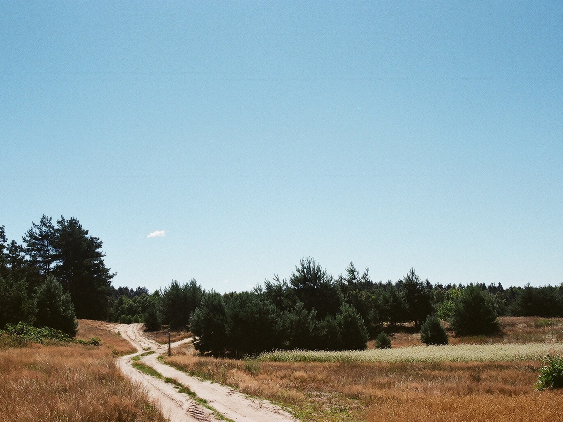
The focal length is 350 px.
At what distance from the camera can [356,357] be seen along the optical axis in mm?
24851

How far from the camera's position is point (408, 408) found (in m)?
10.4

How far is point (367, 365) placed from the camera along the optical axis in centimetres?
2056

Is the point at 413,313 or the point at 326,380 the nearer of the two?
the point at 326,380

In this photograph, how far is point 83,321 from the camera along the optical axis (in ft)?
178

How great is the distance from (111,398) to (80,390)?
1.53 metres

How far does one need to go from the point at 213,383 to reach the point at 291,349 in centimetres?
1612

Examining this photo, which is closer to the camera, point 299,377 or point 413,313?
point 299,377

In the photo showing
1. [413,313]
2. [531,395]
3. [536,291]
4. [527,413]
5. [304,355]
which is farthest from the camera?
[536,291]

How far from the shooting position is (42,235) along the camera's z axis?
205 ft

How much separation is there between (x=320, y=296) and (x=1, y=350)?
95.1 ft

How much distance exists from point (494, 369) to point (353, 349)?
1516 centimetres

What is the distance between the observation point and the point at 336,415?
11.0 m

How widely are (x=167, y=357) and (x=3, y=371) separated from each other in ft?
46.9

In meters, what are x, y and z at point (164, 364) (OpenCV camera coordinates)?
(-8.10, 10.59, 23.56)

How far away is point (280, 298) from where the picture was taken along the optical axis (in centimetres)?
4061

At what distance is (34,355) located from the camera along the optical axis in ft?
57.7

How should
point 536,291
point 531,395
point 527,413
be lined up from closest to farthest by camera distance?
1. point 527,413
2. point 531,395
3. point 536,291

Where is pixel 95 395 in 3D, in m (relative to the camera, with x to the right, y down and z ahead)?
(-5.24, 5.19, 9.55)

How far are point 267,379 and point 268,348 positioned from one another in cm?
1474

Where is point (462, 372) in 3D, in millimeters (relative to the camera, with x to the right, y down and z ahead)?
(8829, 7946, 17327)

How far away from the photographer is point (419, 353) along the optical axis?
2625cm

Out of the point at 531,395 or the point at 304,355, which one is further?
the point at 304,355
